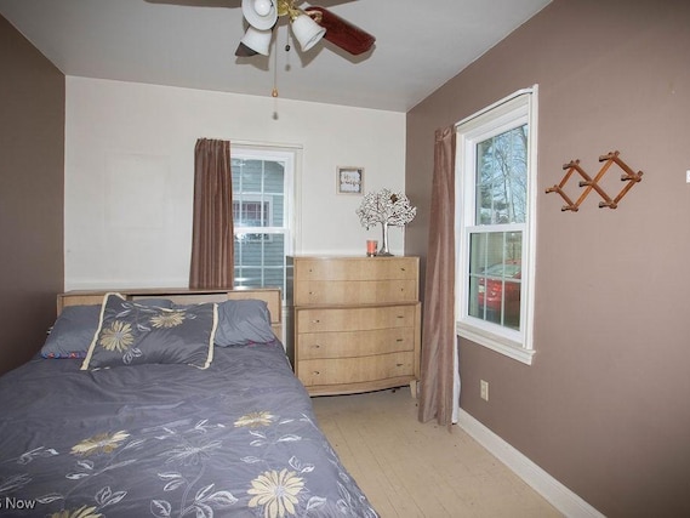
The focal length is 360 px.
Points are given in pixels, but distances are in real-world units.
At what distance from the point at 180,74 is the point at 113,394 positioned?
2.38 meters

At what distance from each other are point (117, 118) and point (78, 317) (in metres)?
1.69

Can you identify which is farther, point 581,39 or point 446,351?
point 446,351

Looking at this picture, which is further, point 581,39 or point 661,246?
point 581,39

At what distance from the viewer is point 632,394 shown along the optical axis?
1.45 metres

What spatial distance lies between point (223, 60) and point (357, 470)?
2.84 m

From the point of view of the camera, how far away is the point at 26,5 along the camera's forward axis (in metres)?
2.05

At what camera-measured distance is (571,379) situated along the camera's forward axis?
1730 millimetres

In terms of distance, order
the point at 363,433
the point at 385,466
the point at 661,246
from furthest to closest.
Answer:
the point at 363,433 → the point at 385,466 → the point at 661,246

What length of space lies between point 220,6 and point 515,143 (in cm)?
187

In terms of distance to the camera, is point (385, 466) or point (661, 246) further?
point (385, 466)

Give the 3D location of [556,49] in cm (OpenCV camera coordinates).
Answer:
(108, -107, 181)

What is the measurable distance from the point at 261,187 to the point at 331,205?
0.67m

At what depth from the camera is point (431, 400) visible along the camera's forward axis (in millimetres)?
2660

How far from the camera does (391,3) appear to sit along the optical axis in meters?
1.93

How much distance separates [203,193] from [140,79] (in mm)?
1002

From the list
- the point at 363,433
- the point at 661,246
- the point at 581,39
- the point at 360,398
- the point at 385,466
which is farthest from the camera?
the point at 360,398

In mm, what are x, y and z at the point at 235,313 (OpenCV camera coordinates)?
(-717, 361, 2408)

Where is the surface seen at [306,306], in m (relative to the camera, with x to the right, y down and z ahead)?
(-0.30, 0.37, 2.82)

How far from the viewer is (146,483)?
990 millimetres

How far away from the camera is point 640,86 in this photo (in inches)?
55.5

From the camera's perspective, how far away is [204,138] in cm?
309
